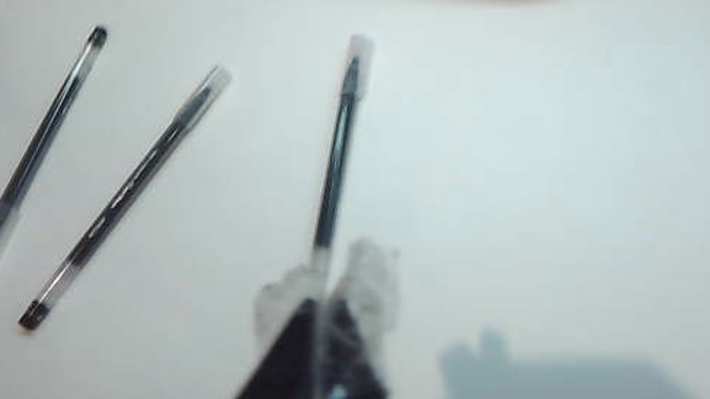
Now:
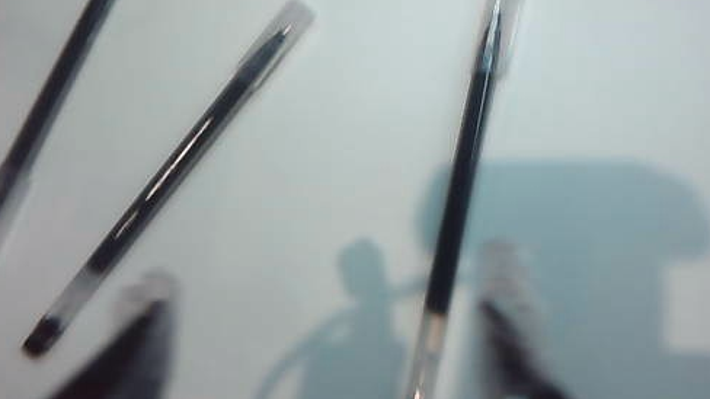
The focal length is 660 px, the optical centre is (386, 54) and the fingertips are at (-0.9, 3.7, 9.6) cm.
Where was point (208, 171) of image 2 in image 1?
[158, 187]
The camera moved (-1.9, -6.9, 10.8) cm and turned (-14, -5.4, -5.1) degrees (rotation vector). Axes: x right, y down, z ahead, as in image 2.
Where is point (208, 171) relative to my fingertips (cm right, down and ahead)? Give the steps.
Same point in image 1: (158, 187)
Lens distortion: small
With the camera's turn undone = (158, 187) rotated by (14, 5.4, 5.1) degrees = (225, 6)
Shift in y = 6 - 171 = -165 px
Pixels from centre = 6 - 54 = -48 px
Depth = (focal length × move down - pixels from centre × move ahead) / shift = (660 × (-6.9) - (-48) × 10.8) / (-165) = (-4554 - (-518.4)) / (-165) = -4035.6 / (-165) = 24.5 cm
Right of the camera = (x - centre x) × depth / focal length = (208 - 386) × 24.5 / 660 = -6.6 cm
Down from the camera = (y - centre y) × depth / focal length = (171 - 54) × 24.5 / 660 = 4.3 cm
From the fingertips = (right, down, depth) - fingertips = (-6.6, 4.3, 24.5) - (-0.9, 3.7, 9.6) = (-5.7, 0.6, 14.9) cm
Between the fingers? no
